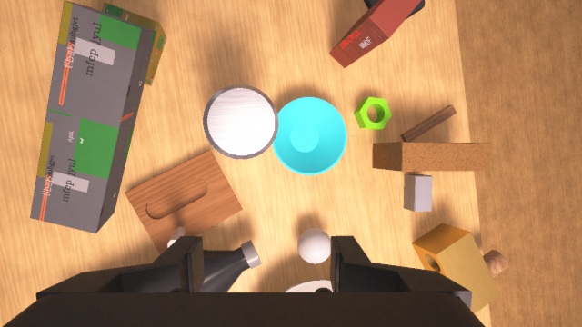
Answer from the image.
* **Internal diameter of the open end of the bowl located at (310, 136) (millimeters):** 88 millimetres
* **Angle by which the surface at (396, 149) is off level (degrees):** 90°
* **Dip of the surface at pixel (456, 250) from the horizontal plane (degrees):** 0°
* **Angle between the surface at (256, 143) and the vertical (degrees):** 90°
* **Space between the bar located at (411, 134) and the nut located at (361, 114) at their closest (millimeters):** 33 millimetres
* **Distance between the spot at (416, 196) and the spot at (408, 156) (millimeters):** 82 millimetres
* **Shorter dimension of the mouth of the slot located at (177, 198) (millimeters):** 25 millimetres
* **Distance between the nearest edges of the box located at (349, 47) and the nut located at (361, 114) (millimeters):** 46 millimetres
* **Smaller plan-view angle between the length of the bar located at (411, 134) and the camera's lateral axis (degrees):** 30°
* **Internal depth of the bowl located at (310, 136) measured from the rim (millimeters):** 26 millimetres
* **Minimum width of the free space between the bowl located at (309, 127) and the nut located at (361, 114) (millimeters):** 28 millimetres
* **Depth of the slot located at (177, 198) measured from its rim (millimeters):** 6 millimetres
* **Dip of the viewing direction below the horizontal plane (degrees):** 78°
